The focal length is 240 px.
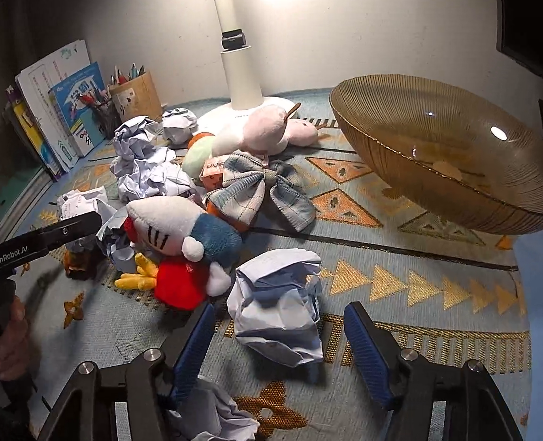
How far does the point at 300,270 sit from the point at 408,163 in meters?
0.09

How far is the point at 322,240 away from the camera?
0.18 m

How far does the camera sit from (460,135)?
0.25 meters

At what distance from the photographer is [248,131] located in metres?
0.19

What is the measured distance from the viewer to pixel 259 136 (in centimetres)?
18.5

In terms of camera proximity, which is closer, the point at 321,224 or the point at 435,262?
the point at 435,262

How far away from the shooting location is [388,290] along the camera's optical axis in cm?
14.3

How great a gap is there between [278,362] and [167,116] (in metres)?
0.35

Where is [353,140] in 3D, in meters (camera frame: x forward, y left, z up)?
(0.164, -0.059, 0.060)

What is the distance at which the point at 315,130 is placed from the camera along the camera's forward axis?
25.7cm

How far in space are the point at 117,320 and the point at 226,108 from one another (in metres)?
0.35

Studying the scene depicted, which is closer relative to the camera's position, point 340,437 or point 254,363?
point 340,437

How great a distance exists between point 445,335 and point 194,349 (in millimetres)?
145

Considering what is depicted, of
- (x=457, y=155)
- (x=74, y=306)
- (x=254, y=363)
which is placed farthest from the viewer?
(x=457, y=155)

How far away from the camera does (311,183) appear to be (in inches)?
9.01

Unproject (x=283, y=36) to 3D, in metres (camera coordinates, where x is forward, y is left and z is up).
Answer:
(0.314, -0.017, 0.302)

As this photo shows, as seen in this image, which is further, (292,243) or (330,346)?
(292,243)

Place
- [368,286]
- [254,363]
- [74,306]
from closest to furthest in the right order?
[254,363], [368,286], [74,306]

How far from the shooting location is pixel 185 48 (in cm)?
36.5

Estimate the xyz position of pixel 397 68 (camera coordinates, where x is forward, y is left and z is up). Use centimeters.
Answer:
(29.0, -19.3, 24.5)

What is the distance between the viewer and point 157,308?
0.523ft

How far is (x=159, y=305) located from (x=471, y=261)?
245 mm

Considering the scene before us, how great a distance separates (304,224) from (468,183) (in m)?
0.20
